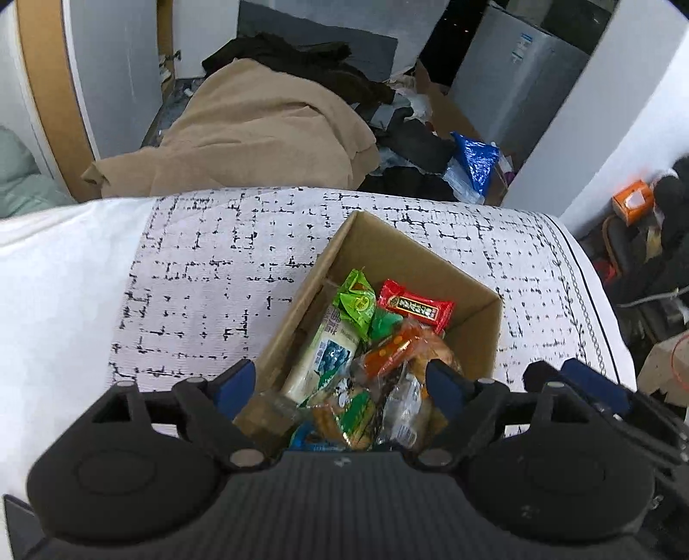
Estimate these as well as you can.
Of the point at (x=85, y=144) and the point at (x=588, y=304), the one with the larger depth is the point at (x=85, y=144).
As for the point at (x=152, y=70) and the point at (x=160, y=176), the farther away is the point at (x=152, y=70).
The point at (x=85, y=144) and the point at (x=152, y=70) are 59.0 cm apart.
